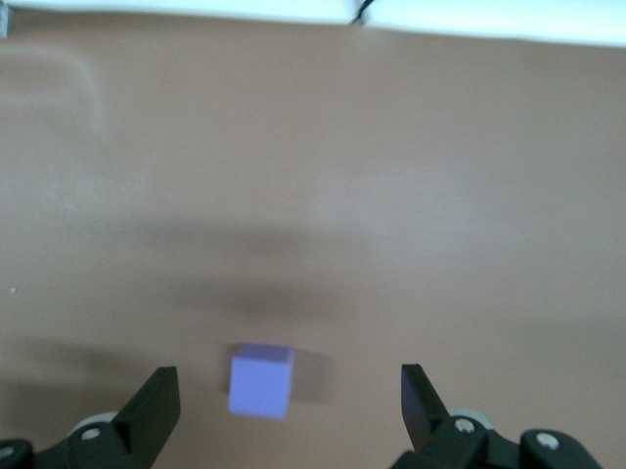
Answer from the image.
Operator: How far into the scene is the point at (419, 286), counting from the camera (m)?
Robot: 0.462 m or so.
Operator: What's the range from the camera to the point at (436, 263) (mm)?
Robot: Looks like 459 mm.
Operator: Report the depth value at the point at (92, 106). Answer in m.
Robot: The camera is 0.481 m from the point at (92, 106).
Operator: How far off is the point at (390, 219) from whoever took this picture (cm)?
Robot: Maybe 46.1 cm.
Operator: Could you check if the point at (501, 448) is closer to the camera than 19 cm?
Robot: Yes
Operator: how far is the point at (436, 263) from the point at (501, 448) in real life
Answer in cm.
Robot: 37.2 cm
